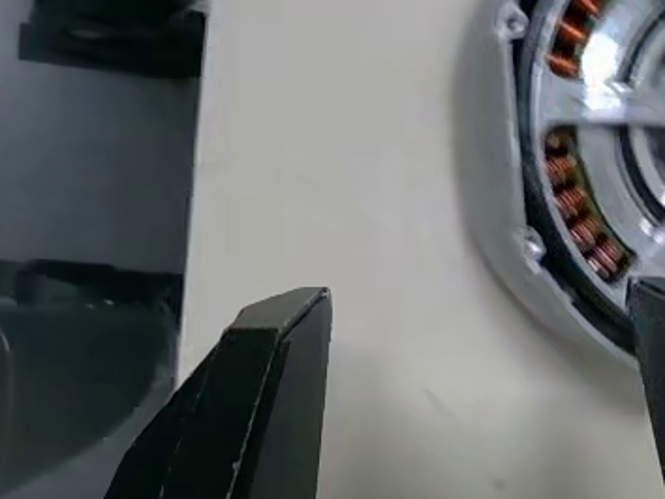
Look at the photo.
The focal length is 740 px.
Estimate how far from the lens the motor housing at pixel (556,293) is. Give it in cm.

12.0 cm.

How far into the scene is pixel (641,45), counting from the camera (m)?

0.120 m.

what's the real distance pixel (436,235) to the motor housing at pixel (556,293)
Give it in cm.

2.7 cm.

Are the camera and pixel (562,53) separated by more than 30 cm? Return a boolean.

False

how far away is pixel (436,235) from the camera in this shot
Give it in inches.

5.4 in.

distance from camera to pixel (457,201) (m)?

0.138 m.

